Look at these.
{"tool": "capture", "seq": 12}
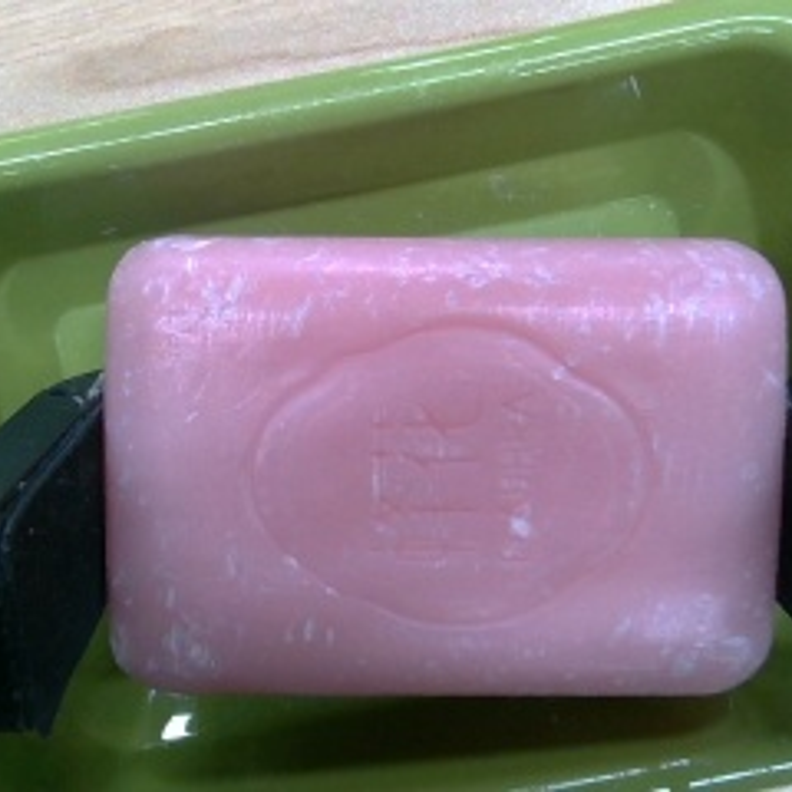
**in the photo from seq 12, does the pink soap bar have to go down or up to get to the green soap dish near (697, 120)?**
up

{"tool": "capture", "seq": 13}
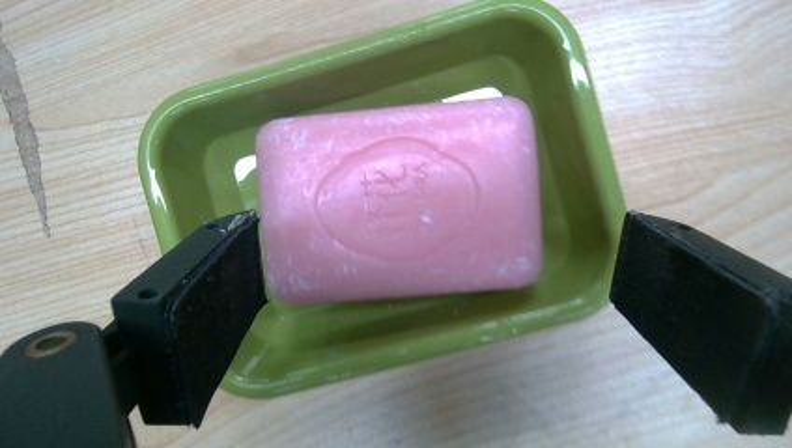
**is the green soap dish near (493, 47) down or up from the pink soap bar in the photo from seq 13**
up

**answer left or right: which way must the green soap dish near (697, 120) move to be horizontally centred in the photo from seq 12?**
left

